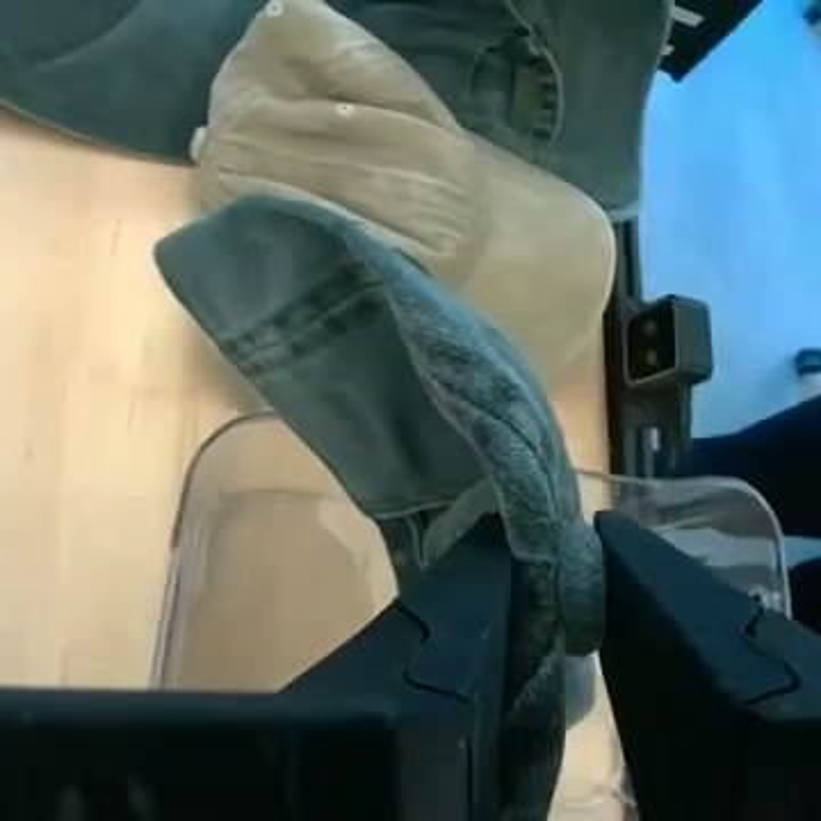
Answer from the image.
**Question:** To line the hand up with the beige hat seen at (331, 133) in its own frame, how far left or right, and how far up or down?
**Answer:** Left: 7.4 centimeters; up: 6.3 centimeters.

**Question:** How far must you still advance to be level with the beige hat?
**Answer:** About 28.2 centimeters.

